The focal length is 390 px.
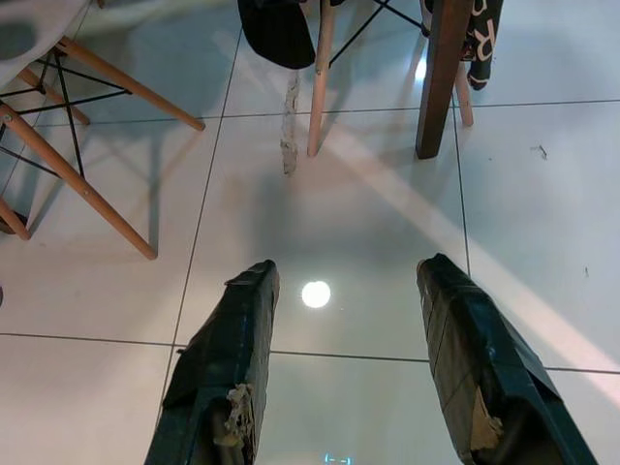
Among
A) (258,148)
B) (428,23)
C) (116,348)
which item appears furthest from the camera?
(258,148)

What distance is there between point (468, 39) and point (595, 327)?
0.502 meters

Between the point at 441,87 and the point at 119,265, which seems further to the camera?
the point at 119,265

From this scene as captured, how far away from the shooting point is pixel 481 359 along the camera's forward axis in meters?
0.065

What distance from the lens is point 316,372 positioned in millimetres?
679

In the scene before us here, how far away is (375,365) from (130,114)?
2.756 ft

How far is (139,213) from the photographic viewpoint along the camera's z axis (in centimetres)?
87.3

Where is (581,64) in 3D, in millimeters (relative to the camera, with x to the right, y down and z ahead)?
(587, -354, 851)

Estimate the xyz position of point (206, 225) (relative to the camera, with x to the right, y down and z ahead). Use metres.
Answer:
(-0.222, -0.005, 0.839)

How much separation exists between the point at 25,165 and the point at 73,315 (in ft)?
1.463

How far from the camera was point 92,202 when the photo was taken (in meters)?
0.705

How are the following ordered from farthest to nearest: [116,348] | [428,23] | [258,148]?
[258,148]
[116,348]
[428,23]

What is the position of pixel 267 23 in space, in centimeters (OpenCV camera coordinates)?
(-6.5, -31.0, 59.6)

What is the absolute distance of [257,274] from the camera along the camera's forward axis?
91 mm

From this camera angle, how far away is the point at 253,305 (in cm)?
7.8

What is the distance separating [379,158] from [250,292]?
0.792m

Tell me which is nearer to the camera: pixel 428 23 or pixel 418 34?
pixel 428 23

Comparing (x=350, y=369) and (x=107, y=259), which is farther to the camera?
(x=107, y=259)

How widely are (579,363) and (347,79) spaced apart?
73.3cm

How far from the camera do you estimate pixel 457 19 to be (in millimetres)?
519

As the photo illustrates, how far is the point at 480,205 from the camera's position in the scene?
765mm

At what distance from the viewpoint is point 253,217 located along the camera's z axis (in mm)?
831

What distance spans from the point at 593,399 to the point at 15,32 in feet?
3.321
